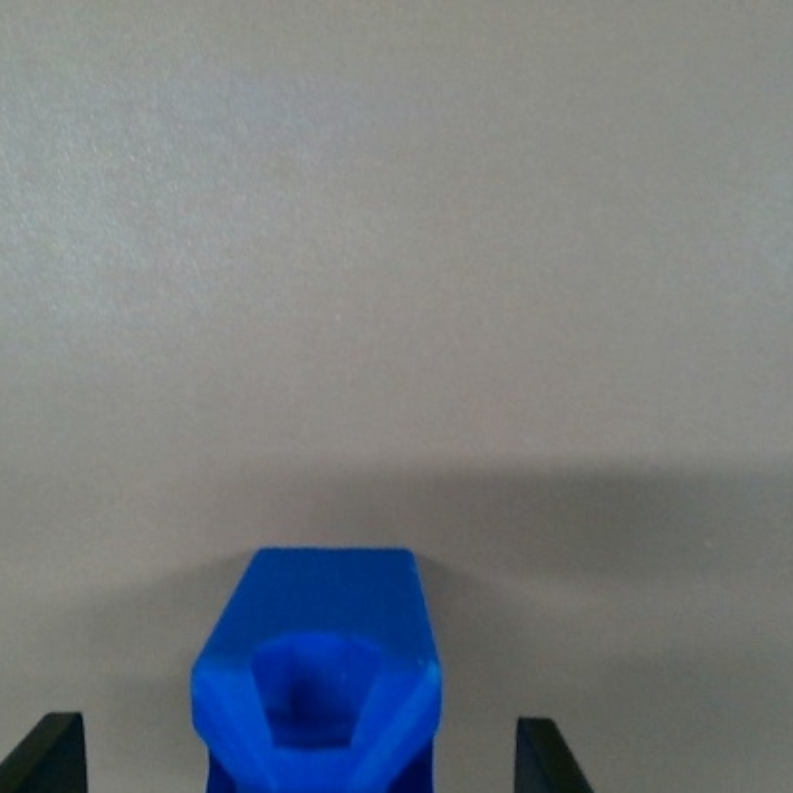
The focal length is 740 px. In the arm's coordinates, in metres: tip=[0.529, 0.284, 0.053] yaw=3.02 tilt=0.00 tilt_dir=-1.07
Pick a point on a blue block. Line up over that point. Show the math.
Blue block: pixel (315, 690)
Going straight down, the gripper lands at: (313, 716)
Gap right in the picture ≈ 0.002 m
Gap up in the picture ≈ 0.011 m
Picture right, in the arm's axes = (cos(yaw), sin(yaw)) = (cos(3.02), sin(3.02)) = (-0.993, 0.121)
Picture up, in the arm's axes = (-sin(yaw), cos(yaw)) = (-0.121, -0.993)
Move = gap right × picture right + gap up × picture up = 0.002 × (-0.993, 0.121) + 0.011 × (-0.121, -0.993) = (-0.003, -0.011) m
New position = tip + move = (0.529, 0.284) + (-0.003, -0.011) = (0.526, 0.273) m
Distance to move = √((-0.003)² + (-0.011)²) = 0.011 m
Lined up to begin with (within 0.02 m)? 0.011 < 0.02, so yes
